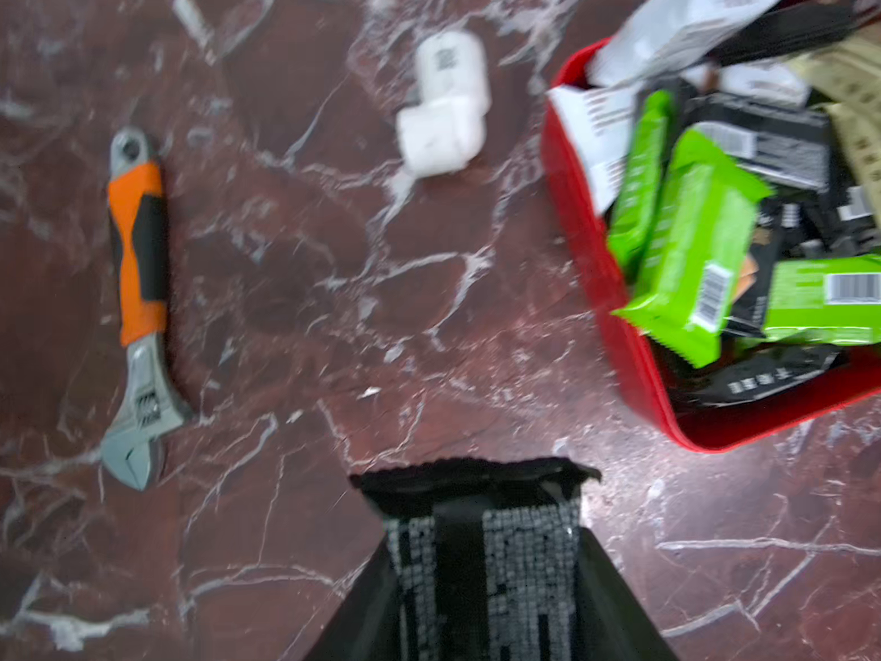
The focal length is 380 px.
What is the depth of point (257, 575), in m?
0.244
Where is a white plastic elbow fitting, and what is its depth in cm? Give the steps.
Position in the image: (440, 128)
Endpoints: (407, 107), (489, 97)
Size in the image = √((489 - 407)² + (107 - 97)²) = 83 px
True size ≈ 4.5 cm
Distance = focal length · true size / size in the image = 380 · 4.5 / 83 = 20.6 cm
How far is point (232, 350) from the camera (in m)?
0.241
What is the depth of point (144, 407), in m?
0.233
